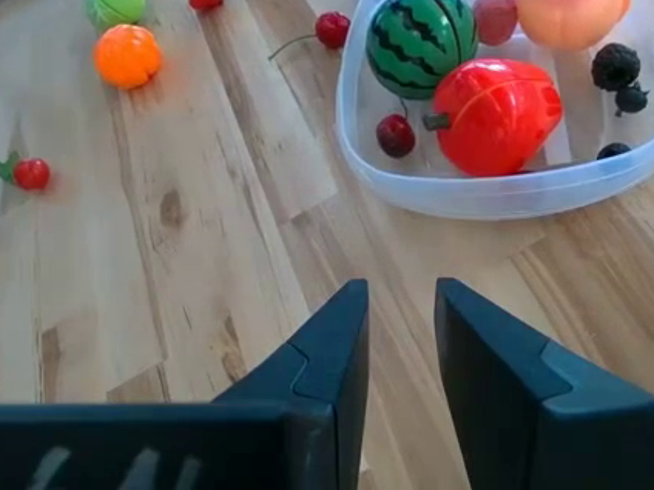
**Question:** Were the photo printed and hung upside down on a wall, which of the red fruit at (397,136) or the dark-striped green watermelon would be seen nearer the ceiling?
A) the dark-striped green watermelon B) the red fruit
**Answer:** B) the red fruit

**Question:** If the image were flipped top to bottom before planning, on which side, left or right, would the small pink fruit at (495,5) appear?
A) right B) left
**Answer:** A) right

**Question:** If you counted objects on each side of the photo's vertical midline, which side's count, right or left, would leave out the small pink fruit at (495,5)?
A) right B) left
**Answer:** B) left

